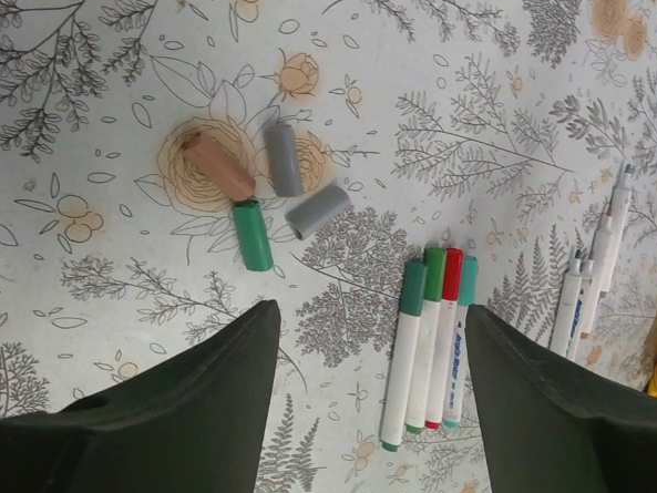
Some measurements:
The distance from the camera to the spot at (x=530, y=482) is 8.3 cm.
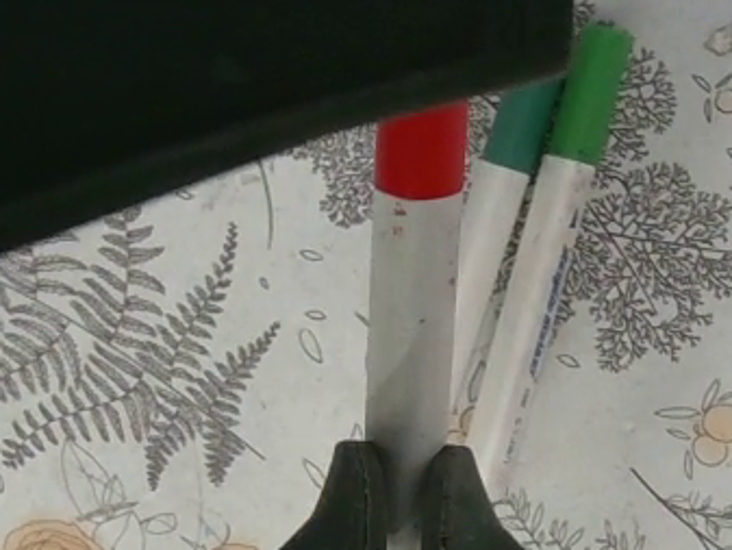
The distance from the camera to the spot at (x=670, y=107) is 22.1 cm.
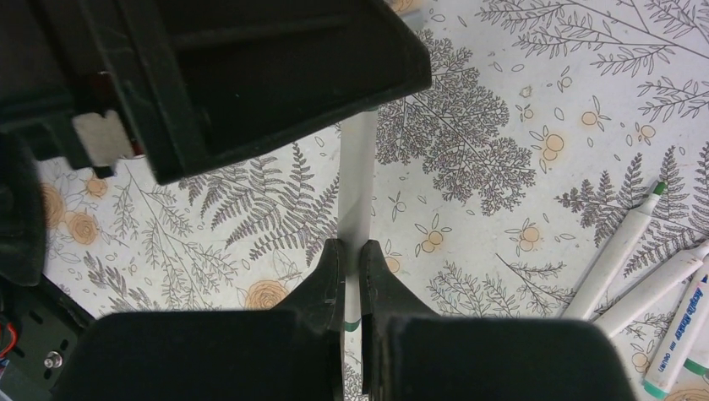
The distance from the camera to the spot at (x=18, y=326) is 31.7 cm.
